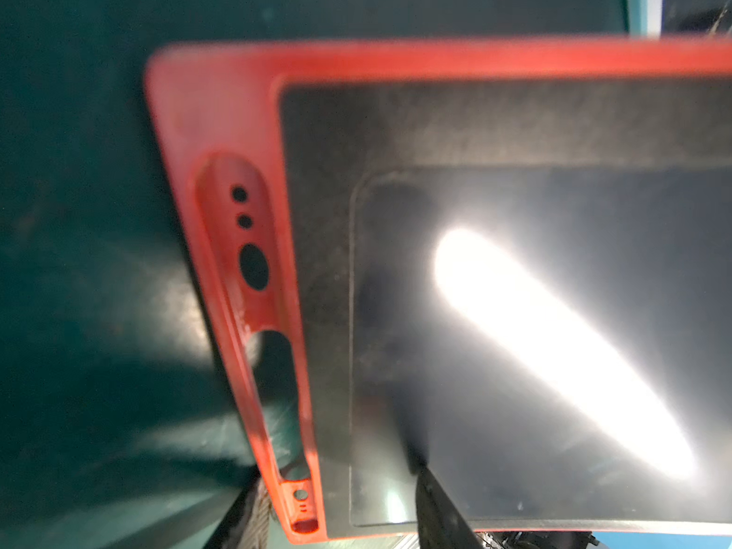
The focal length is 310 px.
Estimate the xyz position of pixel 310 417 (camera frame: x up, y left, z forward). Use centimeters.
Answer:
(-3.4, 1.4, 7.6)

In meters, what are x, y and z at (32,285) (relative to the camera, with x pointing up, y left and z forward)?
(-0.001, 0.044, 0.038)

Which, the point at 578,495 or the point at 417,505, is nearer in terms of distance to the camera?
the point at 417,505

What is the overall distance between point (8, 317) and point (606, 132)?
0.085 m

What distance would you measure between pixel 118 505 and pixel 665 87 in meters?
0.116

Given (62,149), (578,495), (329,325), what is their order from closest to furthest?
(62,149) → (329,325) → (578,495)

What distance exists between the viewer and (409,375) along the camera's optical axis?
7.2 centimetres

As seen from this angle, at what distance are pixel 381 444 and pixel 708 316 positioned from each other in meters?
0.075

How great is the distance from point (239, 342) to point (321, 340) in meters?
0.017

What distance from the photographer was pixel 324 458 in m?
0.086

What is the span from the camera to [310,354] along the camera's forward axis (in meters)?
0.066

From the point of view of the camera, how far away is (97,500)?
2.18 inches

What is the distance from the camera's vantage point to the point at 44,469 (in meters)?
0.047

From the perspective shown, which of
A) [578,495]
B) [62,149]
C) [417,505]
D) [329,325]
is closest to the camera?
[62,149]

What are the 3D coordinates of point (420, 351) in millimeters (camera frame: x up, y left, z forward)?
(-16, -12, 69)

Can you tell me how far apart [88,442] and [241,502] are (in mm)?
37

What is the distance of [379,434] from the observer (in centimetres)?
8.3

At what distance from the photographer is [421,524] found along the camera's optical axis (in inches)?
3.17

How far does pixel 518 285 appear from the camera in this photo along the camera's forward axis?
60 millimetres

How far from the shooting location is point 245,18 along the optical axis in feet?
0.145

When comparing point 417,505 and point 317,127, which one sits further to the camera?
point 417,505

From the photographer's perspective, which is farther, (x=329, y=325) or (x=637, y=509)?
(x=637, y=509)

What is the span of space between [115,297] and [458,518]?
81mm
